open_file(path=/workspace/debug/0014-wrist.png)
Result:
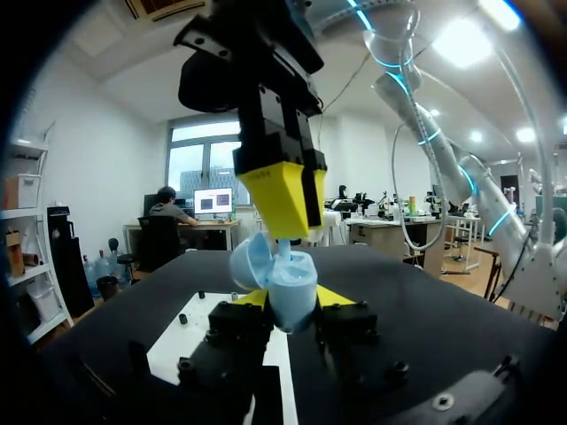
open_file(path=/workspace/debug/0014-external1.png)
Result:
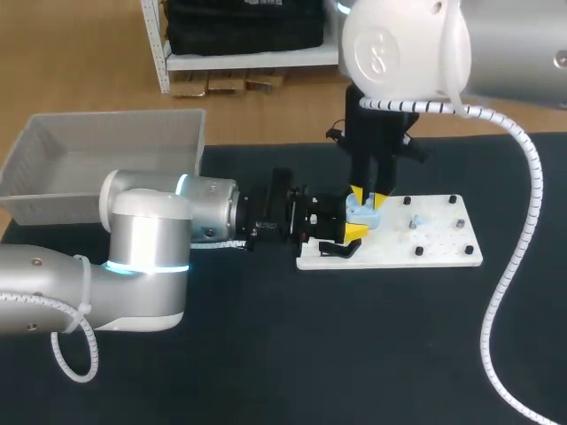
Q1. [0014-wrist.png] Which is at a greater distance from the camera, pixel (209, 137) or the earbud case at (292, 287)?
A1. pixel (209, 137)

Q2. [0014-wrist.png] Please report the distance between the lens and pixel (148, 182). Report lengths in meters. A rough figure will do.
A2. 2.4

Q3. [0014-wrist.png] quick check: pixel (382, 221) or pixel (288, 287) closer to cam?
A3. pixel (288, 287)

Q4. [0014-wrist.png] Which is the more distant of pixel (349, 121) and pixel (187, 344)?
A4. pixel (349, 121)

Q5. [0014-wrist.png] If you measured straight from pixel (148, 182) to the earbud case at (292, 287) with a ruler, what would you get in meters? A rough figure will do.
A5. 3.4

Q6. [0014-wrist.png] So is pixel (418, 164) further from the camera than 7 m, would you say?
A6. No.

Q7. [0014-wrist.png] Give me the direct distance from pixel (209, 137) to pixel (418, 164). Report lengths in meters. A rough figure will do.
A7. 3.9

